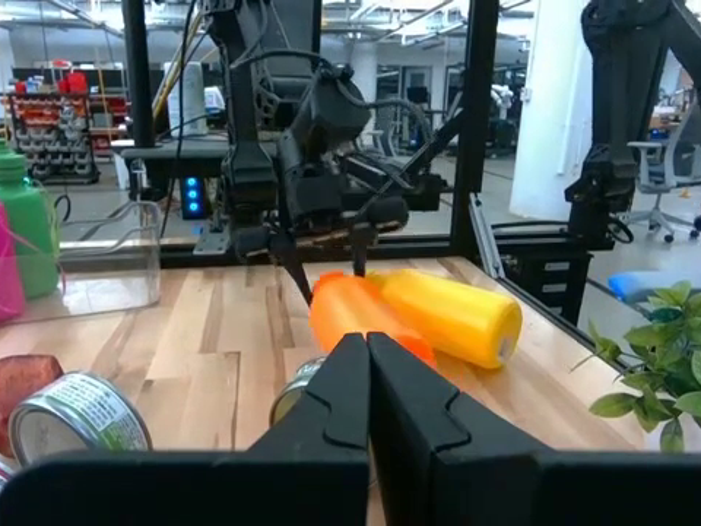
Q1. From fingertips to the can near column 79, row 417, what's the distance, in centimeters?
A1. The gap between the jaw tips and the can near column 79, row 417 is about 22.3 cm.

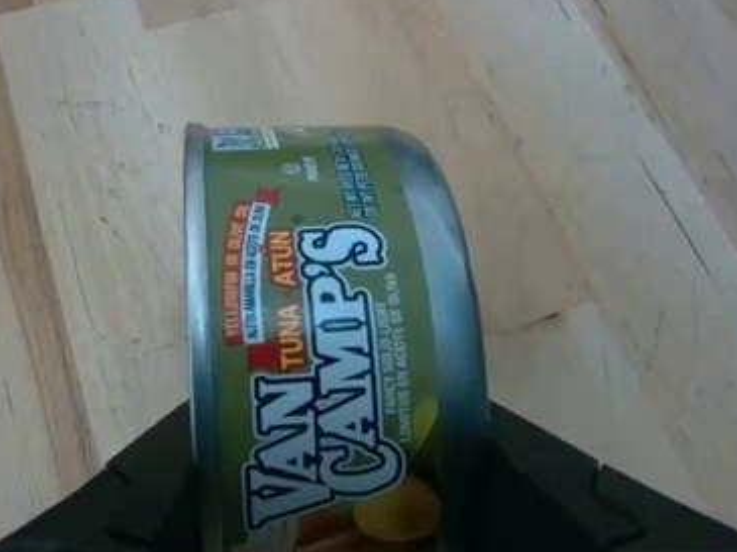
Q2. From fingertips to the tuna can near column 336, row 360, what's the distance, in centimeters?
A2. The gap between the jaw tips and the tuna can near column 336, row 360 is about 3.1 cm.

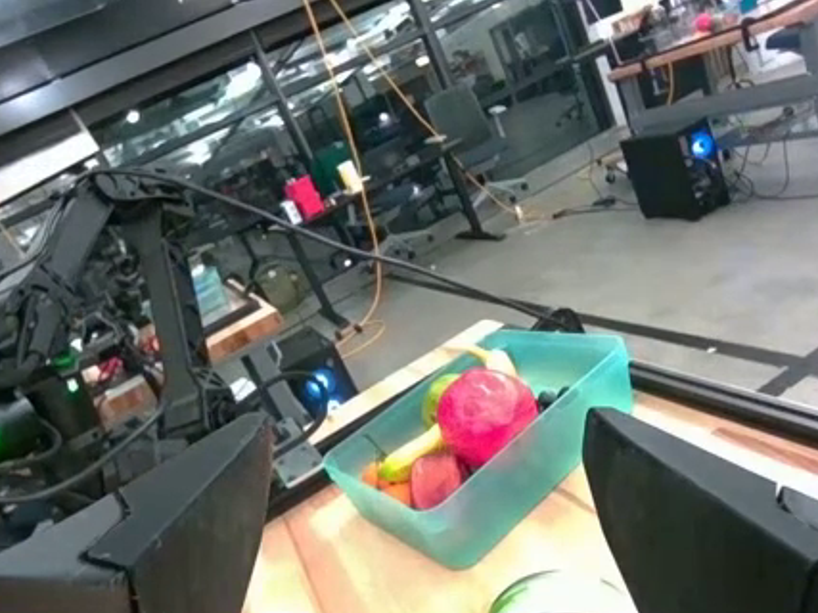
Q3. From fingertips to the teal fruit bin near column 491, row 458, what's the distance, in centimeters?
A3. The gap between the jaw tips and the teal fruit bin near column 491, row 458 is about 37.2 cm.

